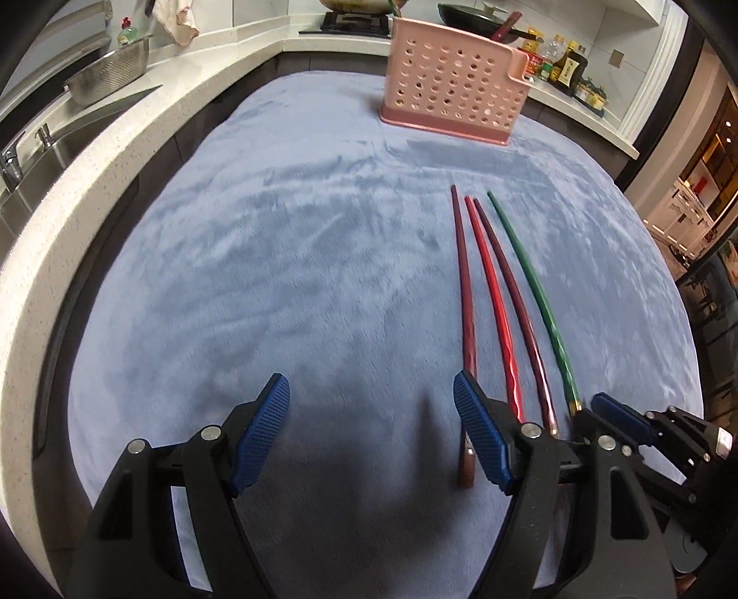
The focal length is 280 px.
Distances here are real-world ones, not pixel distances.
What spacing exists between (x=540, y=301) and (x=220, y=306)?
0.222 meters

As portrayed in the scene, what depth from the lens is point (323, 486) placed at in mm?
118

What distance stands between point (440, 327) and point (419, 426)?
2.42 inches

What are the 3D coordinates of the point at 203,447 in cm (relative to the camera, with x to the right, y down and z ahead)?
(-4.8, 4.3, 6.4)

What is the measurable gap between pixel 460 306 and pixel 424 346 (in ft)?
0.129

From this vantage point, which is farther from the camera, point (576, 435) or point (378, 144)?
point (378, 144)

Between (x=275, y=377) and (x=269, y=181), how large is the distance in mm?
177

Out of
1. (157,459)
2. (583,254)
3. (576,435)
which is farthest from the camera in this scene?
(583,254)

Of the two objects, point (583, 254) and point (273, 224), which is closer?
point (273, 224)

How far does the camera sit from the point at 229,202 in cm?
19.9

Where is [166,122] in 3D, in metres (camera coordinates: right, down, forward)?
(-0.245, -0.213, 0.225)

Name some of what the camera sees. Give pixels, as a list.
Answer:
- white counter (116, 151)
- steel bowl (111, 76)

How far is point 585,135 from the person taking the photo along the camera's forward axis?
654 mm

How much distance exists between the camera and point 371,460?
0.127m

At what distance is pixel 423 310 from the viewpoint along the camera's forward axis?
6.80 inches

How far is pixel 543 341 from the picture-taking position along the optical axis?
173 millimetres

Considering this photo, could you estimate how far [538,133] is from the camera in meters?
0.385

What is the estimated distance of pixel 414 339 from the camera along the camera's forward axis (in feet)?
0.533
